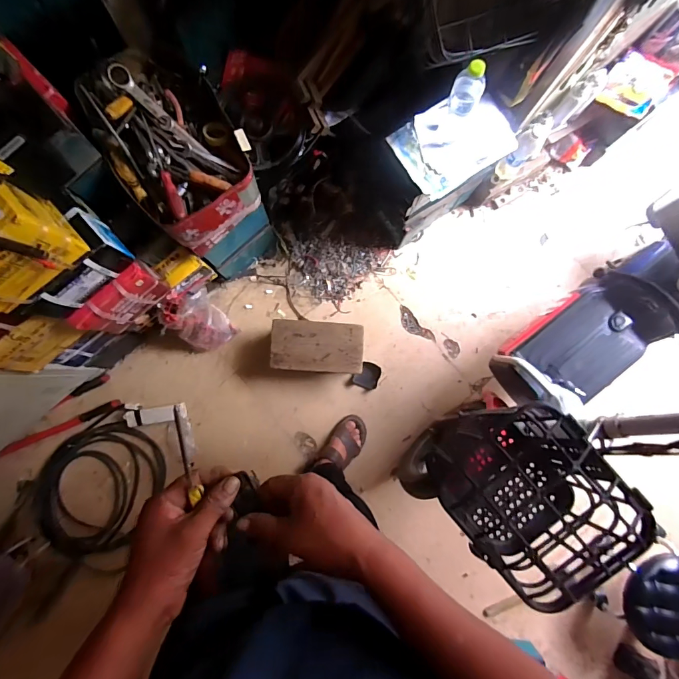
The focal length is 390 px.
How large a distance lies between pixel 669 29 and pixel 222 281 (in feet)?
5.02

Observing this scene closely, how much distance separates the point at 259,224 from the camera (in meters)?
1.24

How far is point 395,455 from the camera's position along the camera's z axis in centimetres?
134.2

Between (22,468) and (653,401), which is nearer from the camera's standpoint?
(653,401)

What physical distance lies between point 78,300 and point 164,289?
0.24 metres

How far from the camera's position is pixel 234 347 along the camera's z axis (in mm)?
1376

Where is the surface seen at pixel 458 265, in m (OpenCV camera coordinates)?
(0.439, -0.270, 1.442)

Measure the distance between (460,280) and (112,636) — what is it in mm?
1363

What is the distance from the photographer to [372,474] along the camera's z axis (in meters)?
1.31

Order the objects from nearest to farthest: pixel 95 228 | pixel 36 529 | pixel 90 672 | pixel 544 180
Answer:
pixel 90 672 < pixel 95 228 < pixel 36 529 < pixel 544 180

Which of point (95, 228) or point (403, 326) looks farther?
point (403, 326)

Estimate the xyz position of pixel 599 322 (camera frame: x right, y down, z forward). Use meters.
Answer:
(0.732, -0.048, 1.104)

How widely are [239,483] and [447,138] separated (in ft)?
3.21

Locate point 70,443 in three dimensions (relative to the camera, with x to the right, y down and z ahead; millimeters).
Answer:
(-914, 354, 1331)

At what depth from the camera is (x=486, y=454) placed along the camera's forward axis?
88.7 cm

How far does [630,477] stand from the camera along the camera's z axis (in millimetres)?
1567

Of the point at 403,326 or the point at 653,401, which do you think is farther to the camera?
the point at 403,326

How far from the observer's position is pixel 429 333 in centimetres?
139.9

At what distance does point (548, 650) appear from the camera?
1373 millimetres

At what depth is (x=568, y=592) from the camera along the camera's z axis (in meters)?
0.69

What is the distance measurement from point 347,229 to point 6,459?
1361mm

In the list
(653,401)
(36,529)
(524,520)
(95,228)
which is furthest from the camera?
(36,529)

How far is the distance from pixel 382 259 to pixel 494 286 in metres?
0.43
